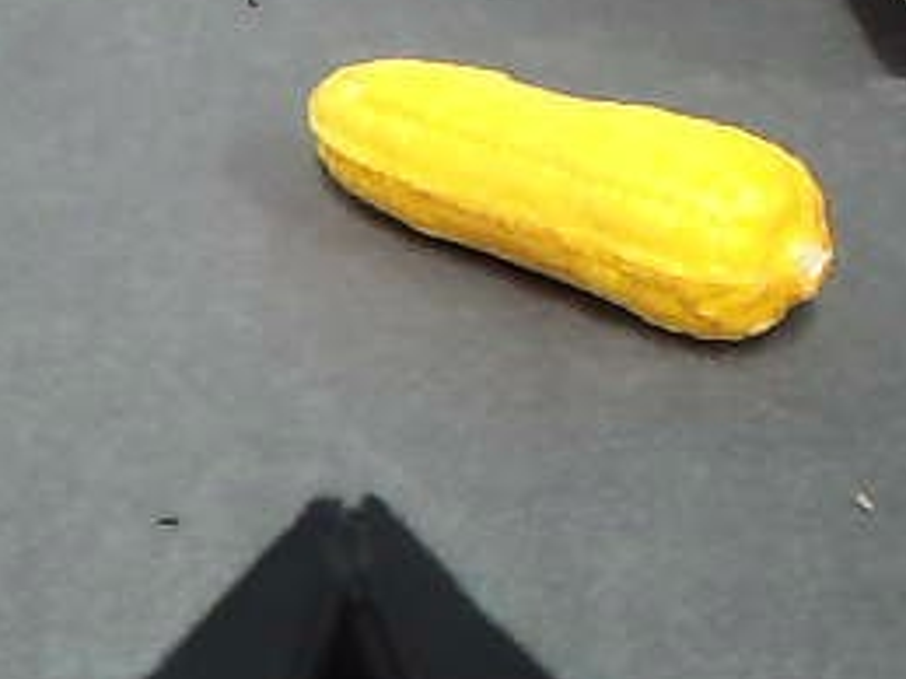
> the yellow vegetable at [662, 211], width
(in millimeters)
39 millimeters
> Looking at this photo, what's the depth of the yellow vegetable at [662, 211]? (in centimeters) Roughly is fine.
33 centimeters
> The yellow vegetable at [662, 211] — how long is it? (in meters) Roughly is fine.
0.13 meters
